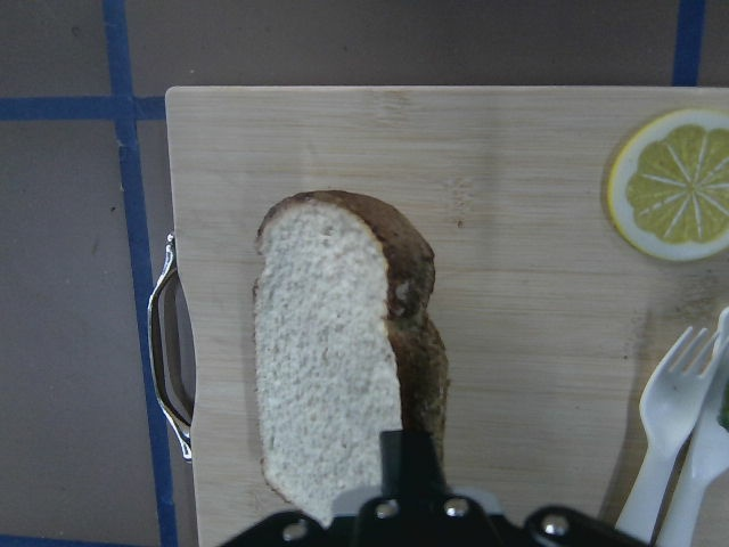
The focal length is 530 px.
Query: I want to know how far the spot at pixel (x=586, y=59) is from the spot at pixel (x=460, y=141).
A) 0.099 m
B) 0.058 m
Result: B
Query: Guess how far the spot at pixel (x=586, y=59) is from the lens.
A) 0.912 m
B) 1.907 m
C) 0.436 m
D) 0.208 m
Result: D
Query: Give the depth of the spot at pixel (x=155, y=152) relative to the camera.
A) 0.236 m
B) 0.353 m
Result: A
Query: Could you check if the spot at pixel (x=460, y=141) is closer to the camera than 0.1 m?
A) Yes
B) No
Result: B
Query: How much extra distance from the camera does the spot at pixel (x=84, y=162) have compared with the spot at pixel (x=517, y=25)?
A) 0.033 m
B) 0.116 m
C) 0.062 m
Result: A
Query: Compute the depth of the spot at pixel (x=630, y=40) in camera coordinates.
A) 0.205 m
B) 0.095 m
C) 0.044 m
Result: A
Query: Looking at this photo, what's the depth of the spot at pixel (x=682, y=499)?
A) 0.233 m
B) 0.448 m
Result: A
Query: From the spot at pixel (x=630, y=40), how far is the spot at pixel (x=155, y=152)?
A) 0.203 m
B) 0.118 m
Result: A
